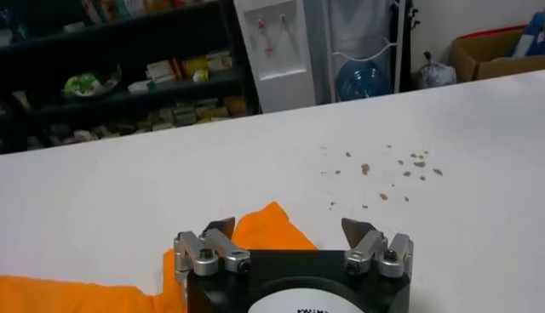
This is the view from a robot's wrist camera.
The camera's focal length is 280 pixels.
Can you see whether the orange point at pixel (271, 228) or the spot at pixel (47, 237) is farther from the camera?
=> spot at pixel (47, 237)
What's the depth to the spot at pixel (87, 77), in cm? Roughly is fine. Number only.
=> 161
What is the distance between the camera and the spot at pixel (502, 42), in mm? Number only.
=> 1487
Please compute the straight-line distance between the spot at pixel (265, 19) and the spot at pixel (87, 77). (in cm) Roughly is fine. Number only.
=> 111
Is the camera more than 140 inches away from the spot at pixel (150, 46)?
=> no
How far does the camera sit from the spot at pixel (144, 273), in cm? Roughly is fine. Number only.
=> 26
